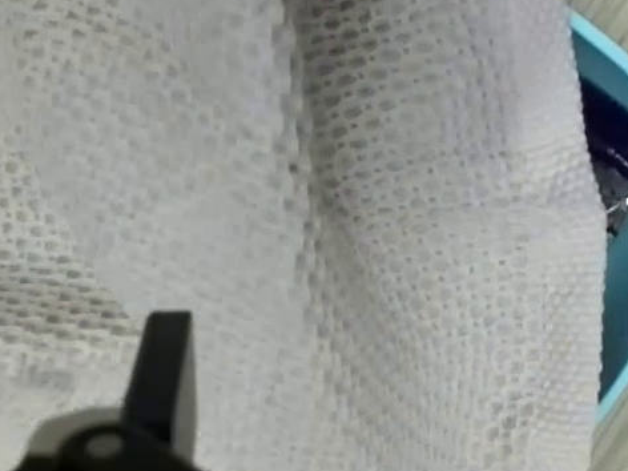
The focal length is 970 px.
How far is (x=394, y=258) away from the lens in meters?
0.251

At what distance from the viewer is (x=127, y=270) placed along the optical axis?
0.719ft

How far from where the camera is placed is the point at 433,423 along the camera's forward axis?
0.871ft

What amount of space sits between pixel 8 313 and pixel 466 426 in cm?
12.8

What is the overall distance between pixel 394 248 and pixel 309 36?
0.190ft

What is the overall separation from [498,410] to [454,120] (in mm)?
86

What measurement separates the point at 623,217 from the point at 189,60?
136 millimetres

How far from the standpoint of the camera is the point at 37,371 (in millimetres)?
245

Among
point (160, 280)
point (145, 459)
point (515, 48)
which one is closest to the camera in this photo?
point (145, 459)

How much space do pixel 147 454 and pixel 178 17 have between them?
11.4cm

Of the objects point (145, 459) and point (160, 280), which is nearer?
point (145, 459)

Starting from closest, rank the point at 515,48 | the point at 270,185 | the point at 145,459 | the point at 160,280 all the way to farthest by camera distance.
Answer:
the point at 145,459 < the point at 270,185 < the point at 160,280 < the point at 515,48

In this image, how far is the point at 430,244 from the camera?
25.2 cm

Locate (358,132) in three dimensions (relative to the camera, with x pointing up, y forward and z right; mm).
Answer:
(25, 238, 11)

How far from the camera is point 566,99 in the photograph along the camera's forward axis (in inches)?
9.78

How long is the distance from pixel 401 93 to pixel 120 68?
68mm

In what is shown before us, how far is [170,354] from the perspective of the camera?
5.36 inches

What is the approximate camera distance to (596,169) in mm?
274

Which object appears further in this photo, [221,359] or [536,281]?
[536,281]

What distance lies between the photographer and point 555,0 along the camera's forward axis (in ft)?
0.803

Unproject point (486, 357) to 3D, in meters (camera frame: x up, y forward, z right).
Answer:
(-0.034, 0.270, 0.047)

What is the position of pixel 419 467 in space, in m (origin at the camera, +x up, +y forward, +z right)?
(-0.063, 0.265, 0.028)
